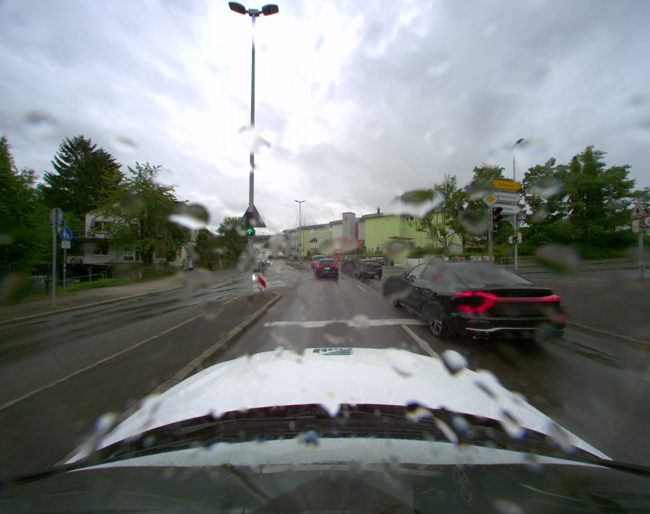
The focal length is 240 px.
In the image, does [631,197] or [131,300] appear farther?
[631,197]

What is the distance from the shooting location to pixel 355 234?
6130 centimetres

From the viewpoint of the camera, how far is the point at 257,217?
28.3 ft

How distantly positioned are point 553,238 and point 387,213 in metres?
28.9

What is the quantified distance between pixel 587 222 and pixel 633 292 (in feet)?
117

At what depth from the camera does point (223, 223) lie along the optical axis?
41.4 metres

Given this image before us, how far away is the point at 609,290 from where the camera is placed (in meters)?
8.91

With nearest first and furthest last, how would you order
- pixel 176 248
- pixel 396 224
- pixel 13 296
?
pixel 13 296
pixel 176 248
pixel 396 224

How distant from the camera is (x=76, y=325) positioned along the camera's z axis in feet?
19.6

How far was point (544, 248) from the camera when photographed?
116ft

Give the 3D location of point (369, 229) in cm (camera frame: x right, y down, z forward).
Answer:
(947, -611, 5800)

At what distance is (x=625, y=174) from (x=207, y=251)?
50.7m

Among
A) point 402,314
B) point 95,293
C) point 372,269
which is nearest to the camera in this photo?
point 402,314

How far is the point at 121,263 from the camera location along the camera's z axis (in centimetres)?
2794

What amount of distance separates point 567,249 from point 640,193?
9218 millimetres

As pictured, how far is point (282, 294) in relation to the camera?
391 inches

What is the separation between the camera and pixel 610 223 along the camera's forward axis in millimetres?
31673

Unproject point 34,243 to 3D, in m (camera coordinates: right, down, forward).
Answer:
(-11.40, -0.47, 9.42)

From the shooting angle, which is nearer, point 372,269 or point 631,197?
point 372,269

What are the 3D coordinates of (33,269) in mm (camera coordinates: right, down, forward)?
(-12072, 559, 9936)

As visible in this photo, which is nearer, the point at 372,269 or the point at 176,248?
the point at 372,269

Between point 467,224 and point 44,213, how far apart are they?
117 feet

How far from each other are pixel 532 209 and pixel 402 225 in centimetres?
2314
